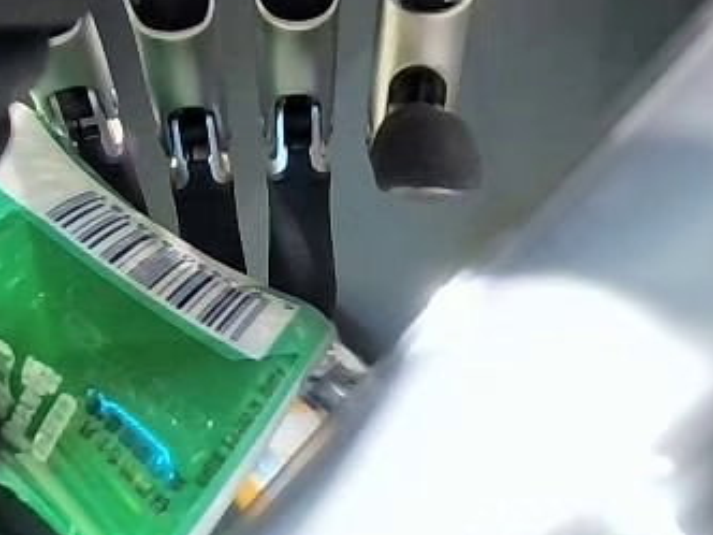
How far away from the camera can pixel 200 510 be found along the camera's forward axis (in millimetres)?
94

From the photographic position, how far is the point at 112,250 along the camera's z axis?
109 mm

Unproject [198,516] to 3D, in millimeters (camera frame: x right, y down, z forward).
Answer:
(-22, 34, 94)

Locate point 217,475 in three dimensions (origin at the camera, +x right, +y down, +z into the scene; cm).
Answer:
(-1.9, 2.9, 9.6)

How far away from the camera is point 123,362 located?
0.101 meters

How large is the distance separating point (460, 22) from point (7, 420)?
0.093 meters

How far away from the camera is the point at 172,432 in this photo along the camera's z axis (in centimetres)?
9.7

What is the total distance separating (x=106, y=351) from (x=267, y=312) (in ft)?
0.082

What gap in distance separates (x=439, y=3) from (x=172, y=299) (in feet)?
0.205

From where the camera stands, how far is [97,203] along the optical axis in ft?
0.374

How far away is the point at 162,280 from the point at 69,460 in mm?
29

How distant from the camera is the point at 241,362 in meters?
0.102

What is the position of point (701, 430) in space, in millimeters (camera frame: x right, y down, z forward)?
(79, 38, 171)

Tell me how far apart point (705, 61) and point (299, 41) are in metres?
0.083

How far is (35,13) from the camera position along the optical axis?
55 millimetres

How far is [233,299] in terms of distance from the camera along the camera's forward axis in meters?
0.107

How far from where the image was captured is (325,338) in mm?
109
